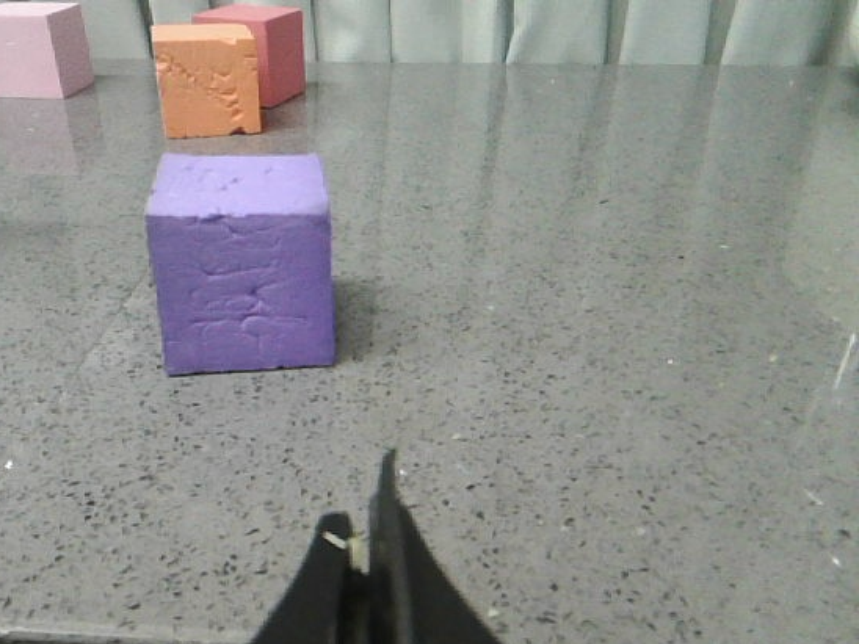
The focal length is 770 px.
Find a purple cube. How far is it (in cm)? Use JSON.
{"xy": [237, 226], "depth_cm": 24.4}
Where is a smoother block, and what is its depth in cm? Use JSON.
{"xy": [32, 46], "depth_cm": 57.6}
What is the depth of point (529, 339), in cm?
29.0
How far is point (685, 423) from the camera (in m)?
0.246
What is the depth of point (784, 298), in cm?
31.6
